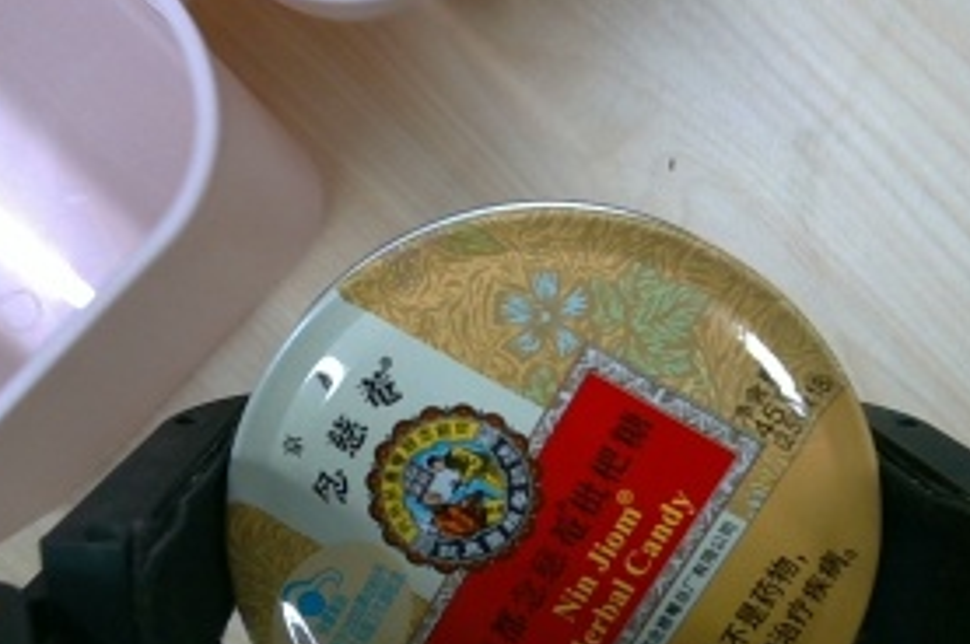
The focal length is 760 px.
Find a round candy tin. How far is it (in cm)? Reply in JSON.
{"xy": [555, 477], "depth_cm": 7.0}
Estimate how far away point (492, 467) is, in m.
0.070
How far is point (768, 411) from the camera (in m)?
0.068
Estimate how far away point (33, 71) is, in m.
0.227
